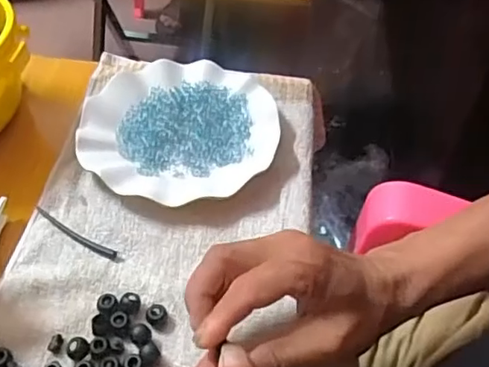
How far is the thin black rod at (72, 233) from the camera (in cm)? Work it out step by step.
Edge pixels: (36, 212), (120, 261)
Real size ≈ 8.0 cm
Size in the image = √((120 - 36)² + (261 - 212)²) = 97 px
Focal length ≈ 570 px
Distance from the camera = focal length · real size / size in the image = 570 · 8.0 / 97 = 47.0 cm
